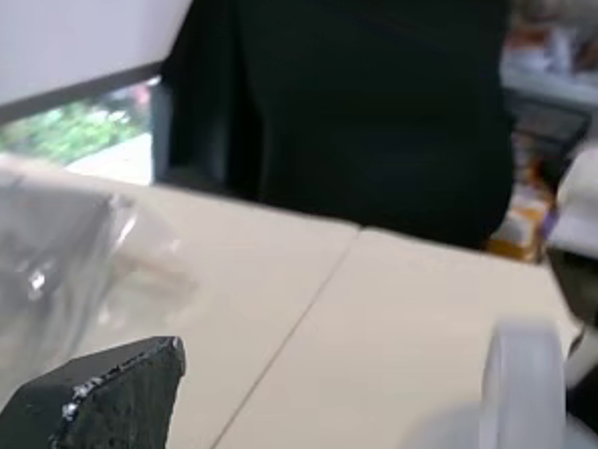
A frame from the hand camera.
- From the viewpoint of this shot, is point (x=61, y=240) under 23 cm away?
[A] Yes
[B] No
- B
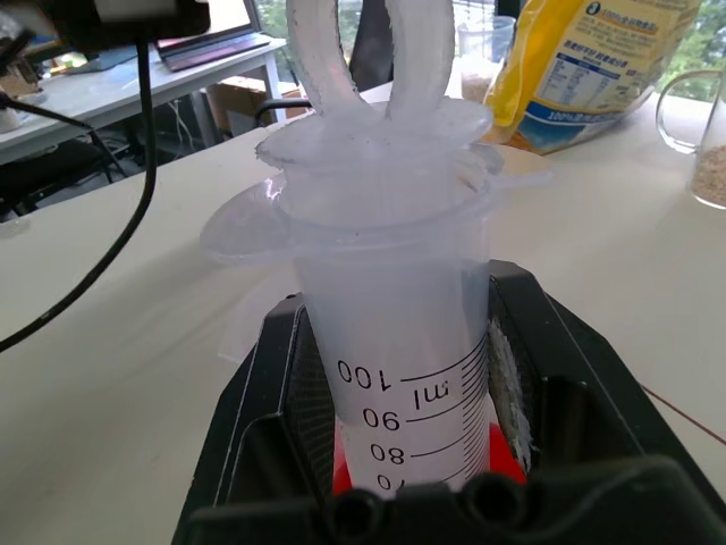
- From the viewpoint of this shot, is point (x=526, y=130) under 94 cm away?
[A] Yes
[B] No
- A
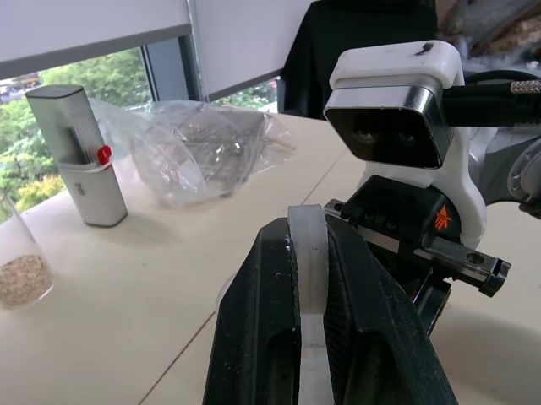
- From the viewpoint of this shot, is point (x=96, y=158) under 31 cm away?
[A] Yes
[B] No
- B
